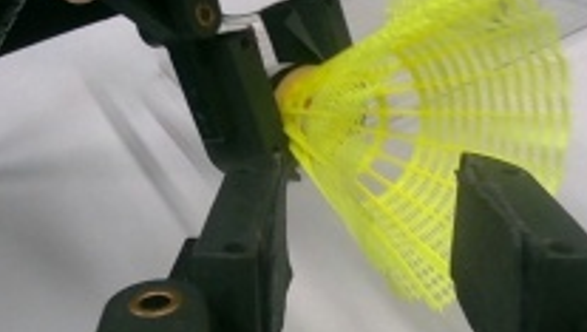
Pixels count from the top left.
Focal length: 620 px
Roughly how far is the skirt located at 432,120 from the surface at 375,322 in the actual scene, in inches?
3.4 in
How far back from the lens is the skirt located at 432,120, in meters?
0.139 m
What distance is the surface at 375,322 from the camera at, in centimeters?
20.0 cm
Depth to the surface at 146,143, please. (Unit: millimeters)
313 mm
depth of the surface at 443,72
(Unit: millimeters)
133 mm
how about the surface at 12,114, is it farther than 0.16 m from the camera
yes
